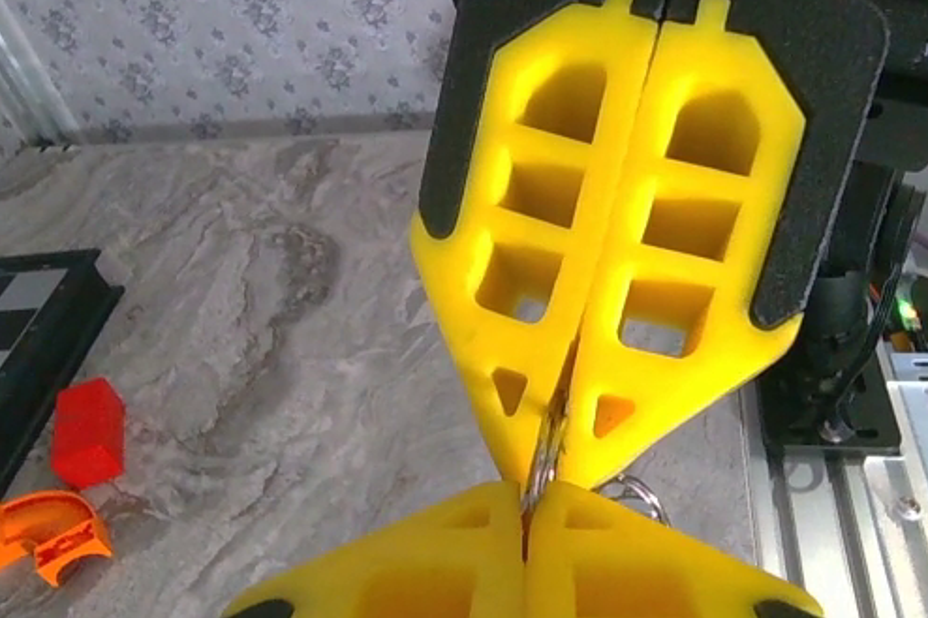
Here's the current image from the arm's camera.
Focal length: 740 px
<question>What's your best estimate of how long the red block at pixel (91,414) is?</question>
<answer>6.4 cm</answer>
